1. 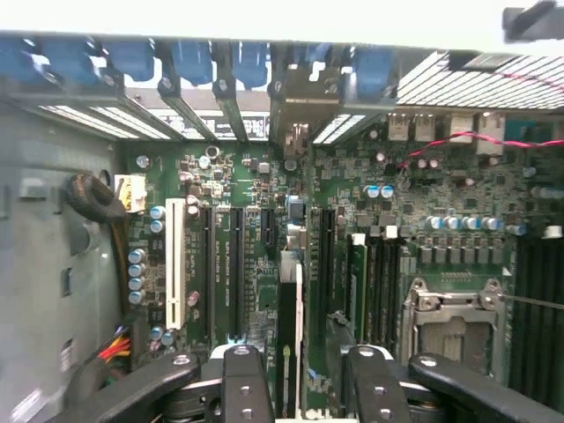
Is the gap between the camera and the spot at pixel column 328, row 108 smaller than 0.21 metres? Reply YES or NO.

YES

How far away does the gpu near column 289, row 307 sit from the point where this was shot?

approx. 0.168 metres

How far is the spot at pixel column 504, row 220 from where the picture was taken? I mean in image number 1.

approx. 0.247 metres

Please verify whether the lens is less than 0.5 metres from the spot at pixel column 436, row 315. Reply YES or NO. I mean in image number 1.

YES

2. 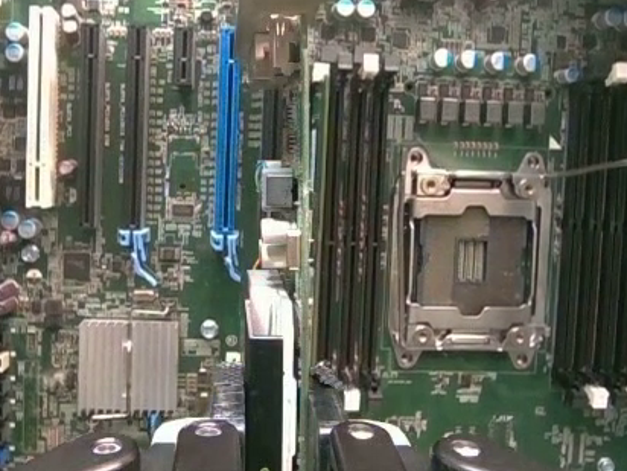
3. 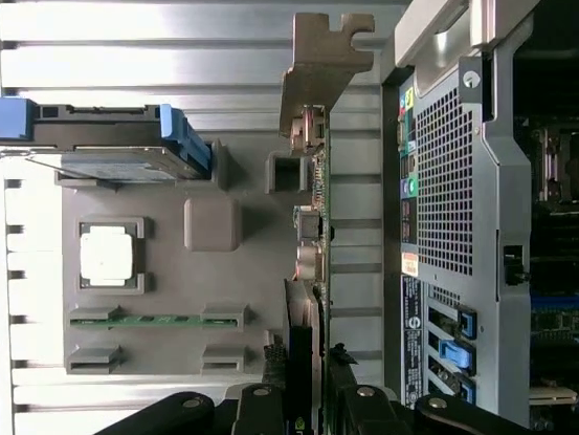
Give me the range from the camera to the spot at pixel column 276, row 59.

approx. 0.371 metres

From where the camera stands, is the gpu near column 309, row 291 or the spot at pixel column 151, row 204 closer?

the gpu near column 309, row 291

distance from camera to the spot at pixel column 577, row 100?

approx. 0.358 metres

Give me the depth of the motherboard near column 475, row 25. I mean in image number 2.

approx. 0.280 metres

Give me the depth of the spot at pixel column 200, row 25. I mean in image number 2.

approx. 0.260 metres

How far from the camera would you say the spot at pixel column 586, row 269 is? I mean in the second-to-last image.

approx. 0.297 metres

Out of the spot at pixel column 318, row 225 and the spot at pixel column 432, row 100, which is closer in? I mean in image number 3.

the spot at pixel column 318, row 225

